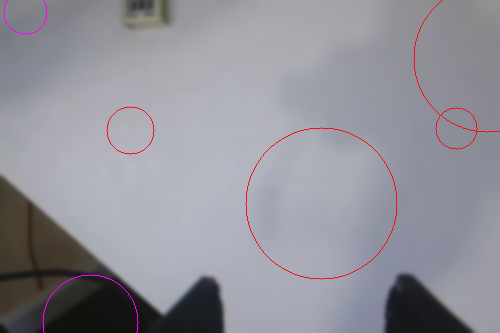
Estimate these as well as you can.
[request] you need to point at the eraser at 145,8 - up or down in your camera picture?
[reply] Up.
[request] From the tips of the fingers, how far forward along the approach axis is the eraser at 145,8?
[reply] About 278 mm.
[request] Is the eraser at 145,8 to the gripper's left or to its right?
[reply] Left.
